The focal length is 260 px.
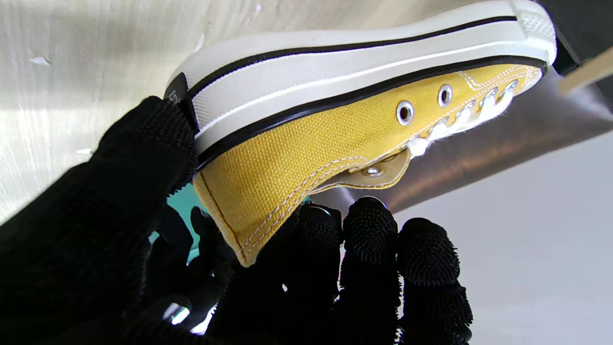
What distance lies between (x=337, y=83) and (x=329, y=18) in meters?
0.216

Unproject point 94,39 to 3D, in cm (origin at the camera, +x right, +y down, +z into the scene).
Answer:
(-15.1, -10.6, 19.0)

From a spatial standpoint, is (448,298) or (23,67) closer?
(448,298)

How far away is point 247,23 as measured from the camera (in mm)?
233

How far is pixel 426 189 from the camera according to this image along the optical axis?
1.734 ft

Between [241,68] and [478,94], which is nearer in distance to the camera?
[241,68]

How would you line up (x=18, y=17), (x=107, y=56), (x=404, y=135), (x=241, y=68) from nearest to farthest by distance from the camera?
(x=241, y=68) → (x=404, y=135) → (x=18, y=17) → (x=107, y=56)

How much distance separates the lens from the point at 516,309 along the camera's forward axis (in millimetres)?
434

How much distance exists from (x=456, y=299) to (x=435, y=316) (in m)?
0.010

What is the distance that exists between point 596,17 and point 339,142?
0.912ft

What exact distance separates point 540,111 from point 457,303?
1.372 feet

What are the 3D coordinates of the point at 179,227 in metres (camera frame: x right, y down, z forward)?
(-0.106, 0.039, 0.232)

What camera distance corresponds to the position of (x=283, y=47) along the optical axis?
0.092 m

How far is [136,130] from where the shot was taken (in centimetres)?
6.9

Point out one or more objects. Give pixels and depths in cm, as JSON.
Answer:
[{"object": "shoe", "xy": [307, 158], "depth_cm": 9.6}]

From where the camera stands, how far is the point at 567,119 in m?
0.345

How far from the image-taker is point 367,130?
0.105m

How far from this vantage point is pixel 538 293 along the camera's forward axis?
15.99 inches
